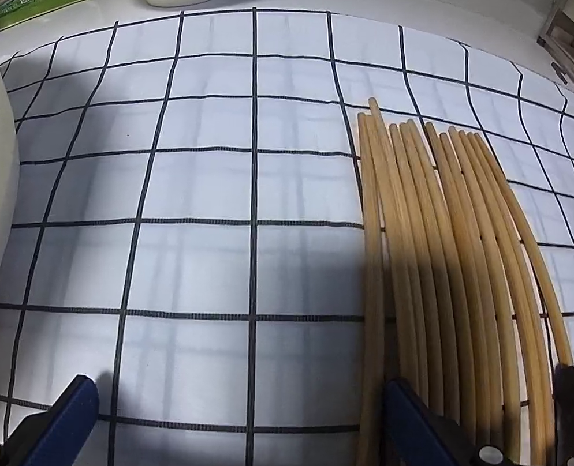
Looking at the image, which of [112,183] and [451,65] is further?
[451,65]

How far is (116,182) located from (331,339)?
0.11 meters

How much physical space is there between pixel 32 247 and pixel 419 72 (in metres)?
0.24

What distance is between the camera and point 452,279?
136 millimetres

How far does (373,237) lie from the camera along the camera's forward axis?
0.466 ft

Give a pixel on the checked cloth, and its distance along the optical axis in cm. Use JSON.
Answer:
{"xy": [195, 251], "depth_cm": 13.2}

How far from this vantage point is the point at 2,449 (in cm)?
4.9

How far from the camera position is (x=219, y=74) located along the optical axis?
0.19 meters

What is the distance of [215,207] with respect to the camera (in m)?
0.14

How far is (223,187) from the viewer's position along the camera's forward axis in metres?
0.15

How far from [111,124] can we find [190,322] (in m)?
0.12

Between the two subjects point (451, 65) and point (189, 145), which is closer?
point (189, 145)

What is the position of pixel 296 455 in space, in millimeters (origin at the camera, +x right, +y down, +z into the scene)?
(5, 72, 99)

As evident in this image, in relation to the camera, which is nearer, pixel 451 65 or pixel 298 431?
pixel 298 431

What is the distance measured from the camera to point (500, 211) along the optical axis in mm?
161

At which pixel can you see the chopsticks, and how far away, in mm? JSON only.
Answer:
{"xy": [431, 297], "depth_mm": 131}

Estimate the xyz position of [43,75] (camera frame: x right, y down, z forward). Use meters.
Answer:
(-0.161, -0.117, 0.184)

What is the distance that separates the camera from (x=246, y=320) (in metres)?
0.12

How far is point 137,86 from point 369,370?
0.19 m
